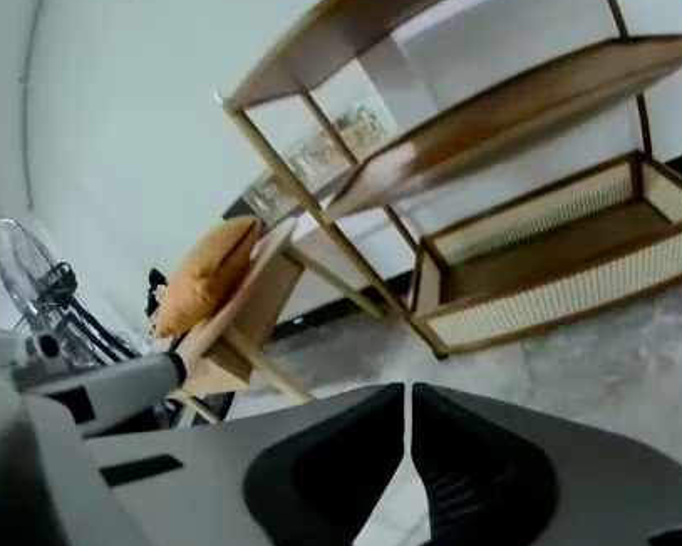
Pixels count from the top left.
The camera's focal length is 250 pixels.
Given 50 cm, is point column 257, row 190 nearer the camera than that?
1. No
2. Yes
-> 1.
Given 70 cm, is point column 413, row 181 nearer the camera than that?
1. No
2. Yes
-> 2.
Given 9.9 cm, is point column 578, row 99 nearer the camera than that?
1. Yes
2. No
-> 2.
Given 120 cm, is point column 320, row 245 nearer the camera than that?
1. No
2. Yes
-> 2.
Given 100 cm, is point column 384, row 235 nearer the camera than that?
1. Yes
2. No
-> 1.
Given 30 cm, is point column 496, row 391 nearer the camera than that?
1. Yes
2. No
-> 2.
